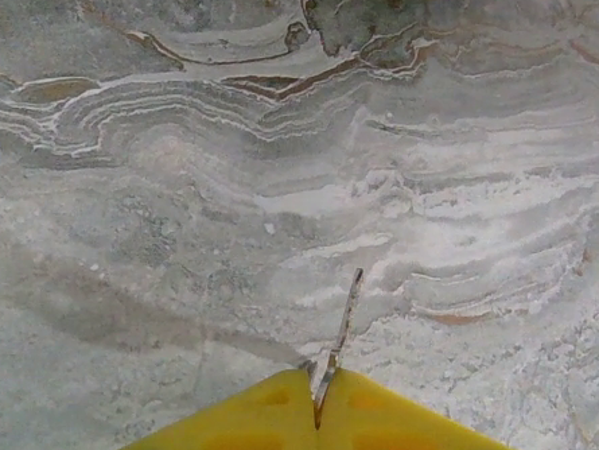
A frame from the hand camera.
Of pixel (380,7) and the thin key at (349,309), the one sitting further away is pixel (380,7).
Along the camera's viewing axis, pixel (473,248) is 16 cm out.
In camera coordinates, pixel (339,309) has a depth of 13 cm.
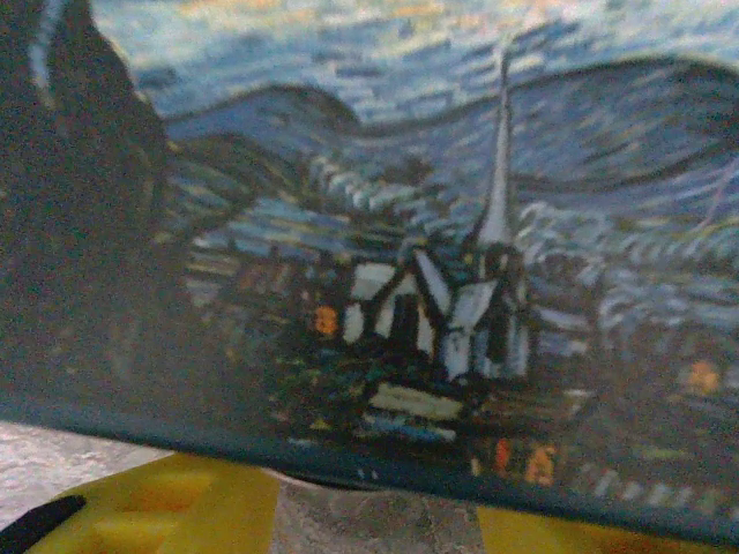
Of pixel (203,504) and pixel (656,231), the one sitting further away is pixel (203,504).
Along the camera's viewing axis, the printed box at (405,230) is 4 cm out.
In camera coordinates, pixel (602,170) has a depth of 4 cm.
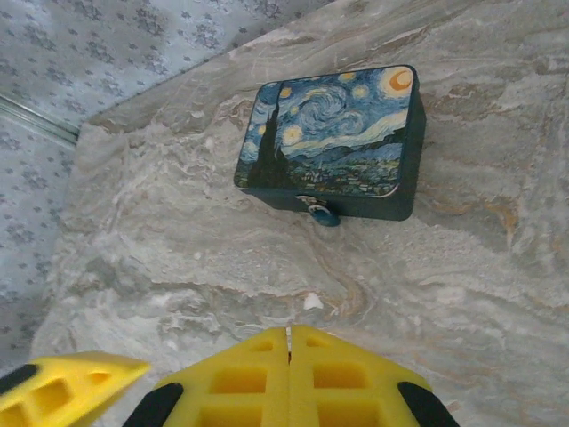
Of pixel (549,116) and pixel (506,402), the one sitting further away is pixel (549,116).
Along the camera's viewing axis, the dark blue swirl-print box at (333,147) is 32 cm out.
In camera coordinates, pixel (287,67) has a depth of 49 cm.
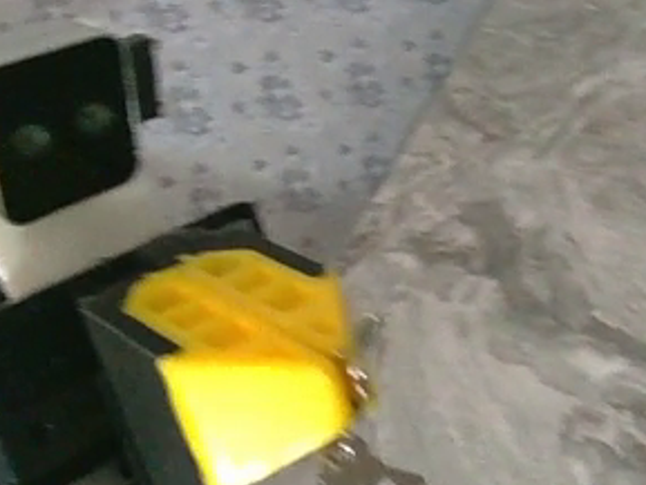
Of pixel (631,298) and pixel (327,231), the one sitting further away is pixel (327,231).
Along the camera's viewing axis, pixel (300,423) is 18 cm out.
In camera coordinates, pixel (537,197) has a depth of 60 cm.
